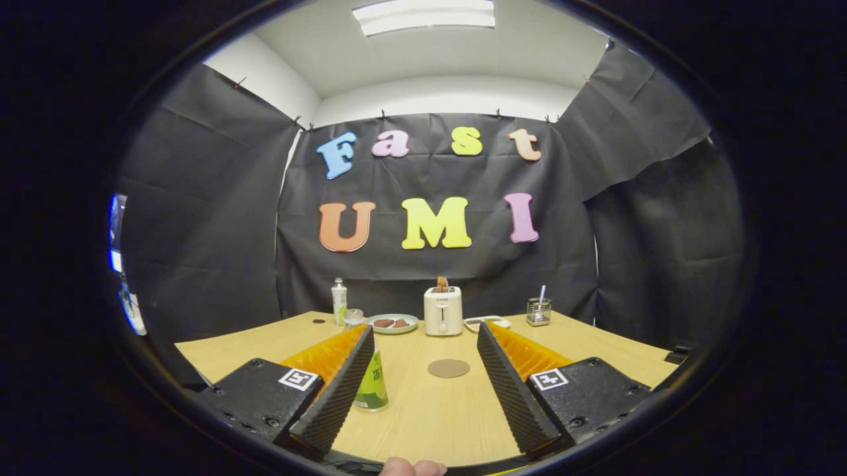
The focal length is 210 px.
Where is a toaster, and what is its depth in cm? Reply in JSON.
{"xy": [442, 311], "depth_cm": 63.1}
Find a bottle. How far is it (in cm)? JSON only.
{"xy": [373, 383], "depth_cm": 22.0}
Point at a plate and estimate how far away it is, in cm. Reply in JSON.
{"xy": [393, 324], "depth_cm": 73.1}
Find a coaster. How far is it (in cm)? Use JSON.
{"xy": [448, 368], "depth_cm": 39.5}
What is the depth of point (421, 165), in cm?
109.0
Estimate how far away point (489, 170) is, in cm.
107.2
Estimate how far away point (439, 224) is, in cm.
104.5
